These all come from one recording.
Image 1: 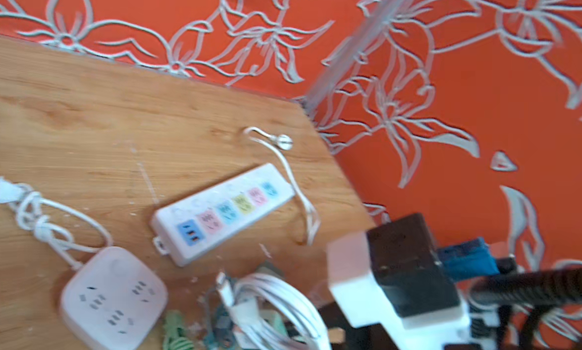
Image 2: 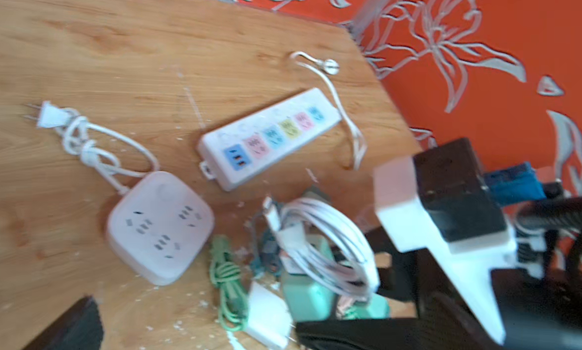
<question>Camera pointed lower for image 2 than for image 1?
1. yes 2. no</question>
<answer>1</answer>
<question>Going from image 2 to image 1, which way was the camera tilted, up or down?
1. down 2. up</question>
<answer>2</answer>
